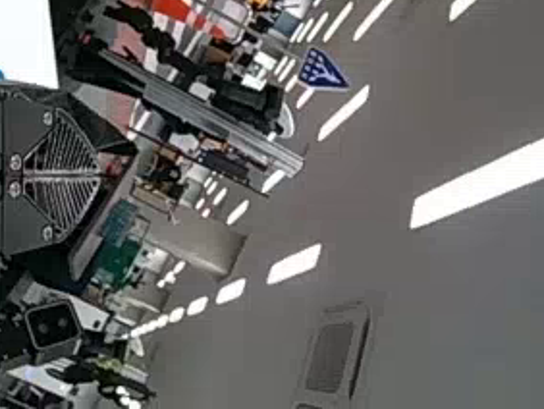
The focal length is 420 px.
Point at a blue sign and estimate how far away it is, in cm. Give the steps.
Location: (321, 76)
Endpoints: (303, 63), (345, 81)
Span in pixels = √((345 − 303)² + (81 − 63)²) = 46 px
Physical span ≈ 42.2 cm
Depth = focal length × physical span / span in pixels = 420 × 42.2 / 46 = 385.3 cm
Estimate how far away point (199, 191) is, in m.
9.640
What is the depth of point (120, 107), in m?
4.984
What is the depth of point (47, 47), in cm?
66.7
